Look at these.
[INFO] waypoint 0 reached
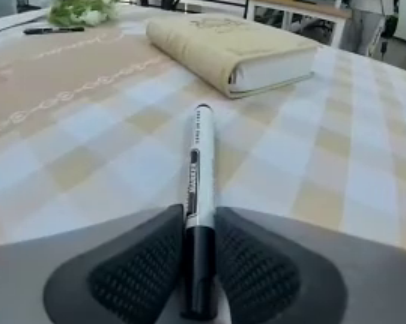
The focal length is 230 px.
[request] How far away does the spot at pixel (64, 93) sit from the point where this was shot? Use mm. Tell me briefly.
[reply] Somewhere near 224 mm.
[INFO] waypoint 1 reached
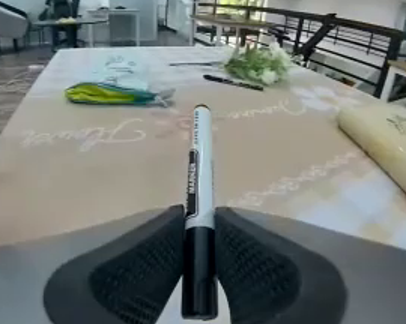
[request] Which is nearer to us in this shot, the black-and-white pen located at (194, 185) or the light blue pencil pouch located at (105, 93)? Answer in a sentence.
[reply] The black-and-white pen is in front.
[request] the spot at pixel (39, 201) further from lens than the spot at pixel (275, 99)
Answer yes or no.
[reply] no
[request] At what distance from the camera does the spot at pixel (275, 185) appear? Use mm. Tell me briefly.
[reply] Roughly 251 mm from the viewpoint.
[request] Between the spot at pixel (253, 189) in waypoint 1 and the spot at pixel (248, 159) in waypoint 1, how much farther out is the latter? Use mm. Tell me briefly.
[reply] Roughly 40 mm farther from the camera.
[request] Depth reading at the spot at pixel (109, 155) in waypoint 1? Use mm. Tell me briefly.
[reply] Approximately 262 mm.
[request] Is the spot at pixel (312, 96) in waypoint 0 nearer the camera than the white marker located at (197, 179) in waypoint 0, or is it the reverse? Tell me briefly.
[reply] the white marker located at (197, 179) in waypoint 0
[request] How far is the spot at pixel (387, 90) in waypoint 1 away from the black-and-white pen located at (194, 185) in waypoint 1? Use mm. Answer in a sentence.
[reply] I get 2036 mm.
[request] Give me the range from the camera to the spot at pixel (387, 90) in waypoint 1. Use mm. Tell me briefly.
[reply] About 1451 mm.
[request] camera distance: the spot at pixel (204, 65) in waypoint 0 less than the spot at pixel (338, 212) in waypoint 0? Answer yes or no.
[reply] no
